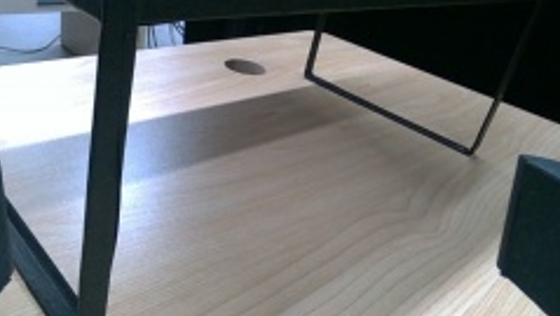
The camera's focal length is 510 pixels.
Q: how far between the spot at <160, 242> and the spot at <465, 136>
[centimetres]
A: 33.2 centimeters
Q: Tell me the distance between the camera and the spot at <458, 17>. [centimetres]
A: 73.6 centimeters
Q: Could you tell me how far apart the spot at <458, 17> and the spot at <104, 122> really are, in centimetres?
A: 69.1 centimeters
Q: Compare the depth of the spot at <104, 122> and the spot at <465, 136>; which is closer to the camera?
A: The spot at <104, 122>
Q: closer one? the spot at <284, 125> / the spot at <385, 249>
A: The spot at <385, 249>
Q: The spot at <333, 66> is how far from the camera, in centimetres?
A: 62.5 centimeters
